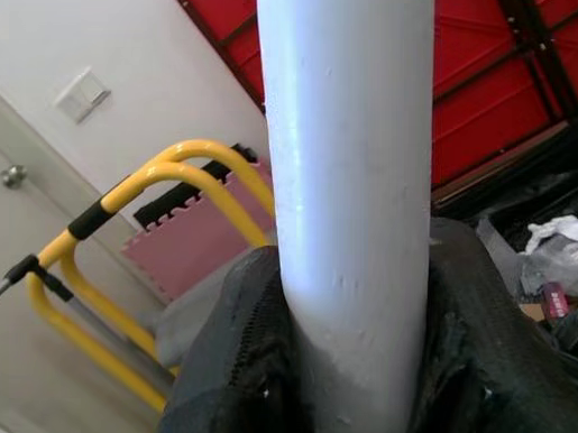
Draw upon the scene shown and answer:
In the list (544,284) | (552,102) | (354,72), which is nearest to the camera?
(354,72)

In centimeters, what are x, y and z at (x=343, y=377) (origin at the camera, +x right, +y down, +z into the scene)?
(0.8, 2.3, 6.5)

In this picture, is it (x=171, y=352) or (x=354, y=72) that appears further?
(x=171, y=352)

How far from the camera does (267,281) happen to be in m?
0.070

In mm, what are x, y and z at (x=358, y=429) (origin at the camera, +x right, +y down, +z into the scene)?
(11, 32, 68)

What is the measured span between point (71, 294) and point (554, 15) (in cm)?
117.7

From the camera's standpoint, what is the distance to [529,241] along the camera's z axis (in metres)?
0.853

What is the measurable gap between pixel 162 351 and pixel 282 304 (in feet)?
3.668

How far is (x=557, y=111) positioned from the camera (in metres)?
1.066

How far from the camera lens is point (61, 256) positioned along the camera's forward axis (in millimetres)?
981

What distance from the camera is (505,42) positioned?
3.374ft

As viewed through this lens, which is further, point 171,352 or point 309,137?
point 171,352

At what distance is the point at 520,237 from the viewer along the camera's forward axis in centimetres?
86.8

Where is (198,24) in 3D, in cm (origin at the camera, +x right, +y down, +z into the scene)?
(-20.8, -44.2, 106.2)

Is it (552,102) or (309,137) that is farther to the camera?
(552,102)

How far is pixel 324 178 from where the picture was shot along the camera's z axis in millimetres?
61

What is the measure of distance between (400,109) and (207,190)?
0.905m

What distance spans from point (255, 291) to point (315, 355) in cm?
1.3

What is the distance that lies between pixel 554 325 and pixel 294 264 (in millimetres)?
754

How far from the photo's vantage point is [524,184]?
2.897ft

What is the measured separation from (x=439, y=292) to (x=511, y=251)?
88.5 centimetres

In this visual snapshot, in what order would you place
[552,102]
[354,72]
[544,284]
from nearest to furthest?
[354,72] < [544,284] < [552,102]

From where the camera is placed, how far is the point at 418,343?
67mm
